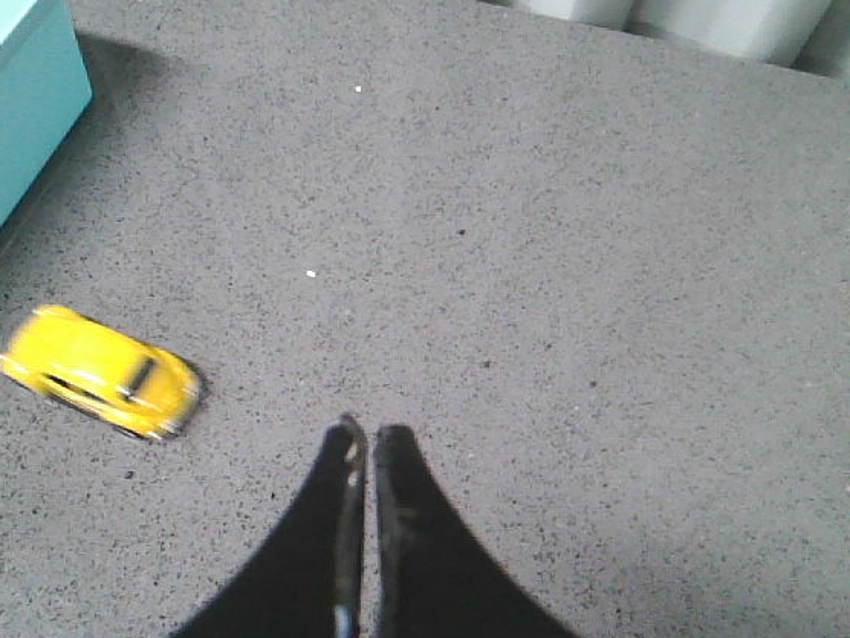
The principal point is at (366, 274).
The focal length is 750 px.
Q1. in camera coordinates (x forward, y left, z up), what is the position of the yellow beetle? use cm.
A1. 38.4, 12.4, -5.5

